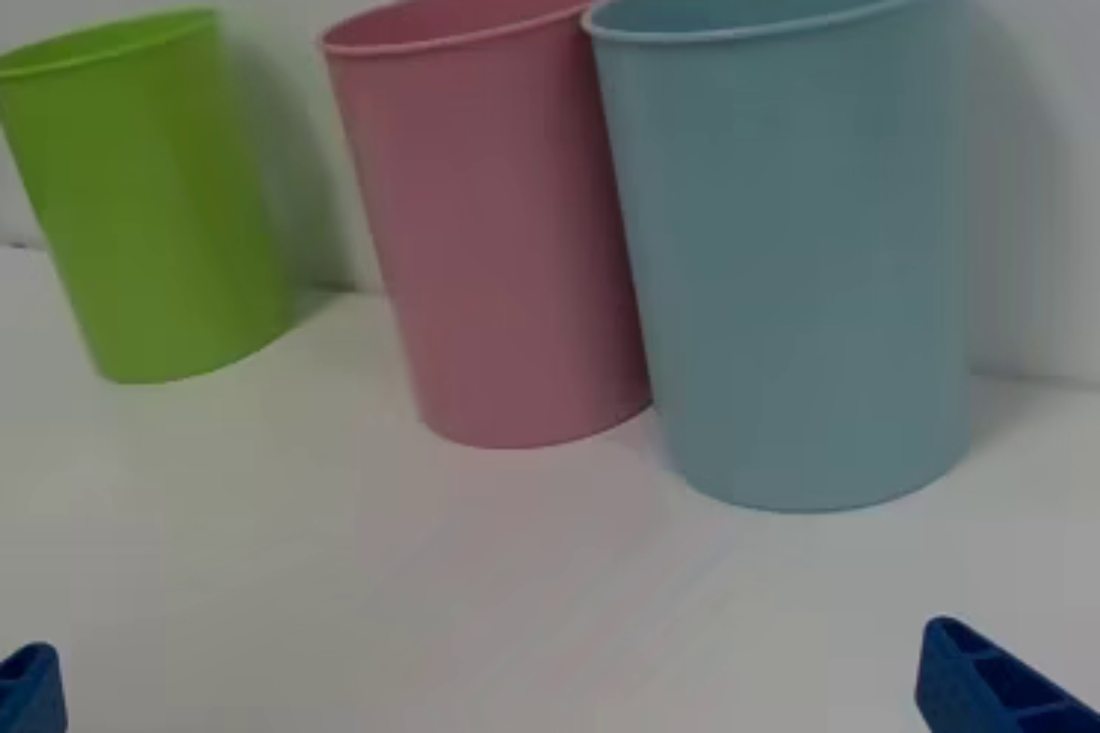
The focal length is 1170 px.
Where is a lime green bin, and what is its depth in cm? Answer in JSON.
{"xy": [140, 166], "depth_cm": 70.5}
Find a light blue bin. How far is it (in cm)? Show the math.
Position in the image: (790, 187)
Edges: (628, 230), (962, 230)
Apparent size = 962 - 628 = 334 px
True size ≈ 13.5 cm
Depth = focal length · true size / apparent size = 1170 · 13.5 / 334 = 47.3 cm
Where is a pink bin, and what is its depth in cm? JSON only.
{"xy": [483, 161], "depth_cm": 52.6}
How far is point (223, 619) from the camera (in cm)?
53.6
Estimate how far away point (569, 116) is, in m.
0.520
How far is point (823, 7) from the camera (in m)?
0.523
